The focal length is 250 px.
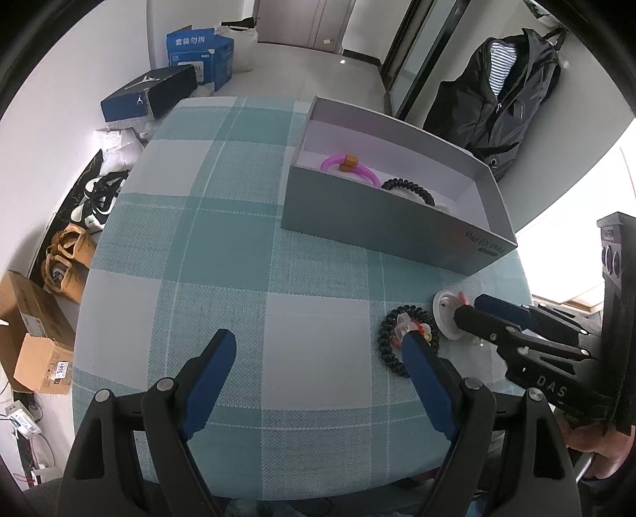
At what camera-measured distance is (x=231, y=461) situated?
0.107m

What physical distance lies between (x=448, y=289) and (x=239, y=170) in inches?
8.15

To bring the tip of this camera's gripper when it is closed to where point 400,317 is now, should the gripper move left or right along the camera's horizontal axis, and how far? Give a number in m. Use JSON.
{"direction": "right", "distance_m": 0.058}

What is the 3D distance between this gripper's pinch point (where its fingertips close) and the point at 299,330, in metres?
0.023

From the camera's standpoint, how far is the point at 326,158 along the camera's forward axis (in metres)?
0.213

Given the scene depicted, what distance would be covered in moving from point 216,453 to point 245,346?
0.239ft

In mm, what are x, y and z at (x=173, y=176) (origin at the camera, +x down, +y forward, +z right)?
(-82, 174, -125)

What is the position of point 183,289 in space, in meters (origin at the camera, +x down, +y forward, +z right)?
(0.012, 0.142, -0.087)

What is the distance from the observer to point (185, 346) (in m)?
0.129

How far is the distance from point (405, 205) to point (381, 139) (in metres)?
0.097

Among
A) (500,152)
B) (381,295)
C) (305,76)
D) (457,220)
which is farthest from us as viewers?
(305,76)

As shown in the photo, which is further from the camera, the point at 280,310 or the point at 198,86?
the point at 198,86

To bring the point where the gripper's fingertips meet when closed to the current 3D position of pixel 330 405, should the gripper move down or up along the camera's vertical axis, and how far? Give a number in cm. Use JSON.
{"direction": "down", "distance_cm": 4.8}

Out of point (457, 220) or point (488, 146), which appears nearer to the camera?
point (457, 220)

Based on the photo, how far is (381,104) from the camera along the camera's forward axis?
46.70 inches

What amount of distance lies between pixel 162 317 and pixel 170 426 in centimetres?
10.2

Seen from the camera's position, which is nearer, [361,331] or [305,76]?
[361,331]

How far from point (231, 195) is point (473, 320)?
20.3 cm

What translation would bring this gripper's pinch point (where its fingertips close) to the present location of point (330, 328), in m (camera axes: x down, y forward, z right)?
(0.002, 0.025, 0.008)

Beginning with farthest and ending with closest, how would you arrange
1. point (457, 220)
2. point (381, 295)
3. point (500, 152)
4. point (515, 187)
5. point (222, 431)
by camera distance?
point (515, 187) → point (500, 152) → point (381, 295) → point (457, 220) → point (222, 431)

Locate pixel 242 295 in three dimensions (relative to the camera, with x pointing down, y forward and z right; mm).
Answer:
(15, 151, -48)

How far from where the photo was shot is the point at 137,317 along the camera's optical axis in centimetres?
12.7

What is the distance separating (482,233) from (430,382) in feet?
0.395

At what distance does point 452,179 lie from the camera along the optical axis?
0.214 metres

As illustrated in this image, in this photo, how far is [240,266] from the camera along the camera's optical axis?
6.22 inches

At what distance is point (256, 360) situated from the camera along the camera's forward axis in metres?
0.137

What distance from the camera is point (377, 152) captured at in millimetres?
204
